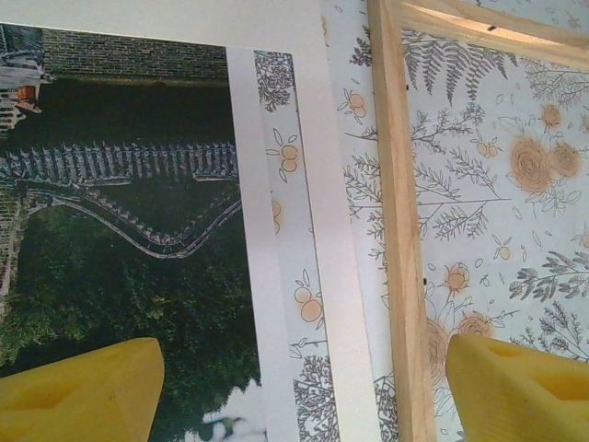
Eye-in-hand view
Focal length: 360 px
tool-frame move to the white strip at (254, 181) = left 26 millimeters, then up 4 millimeters, then forward 120 millimeters
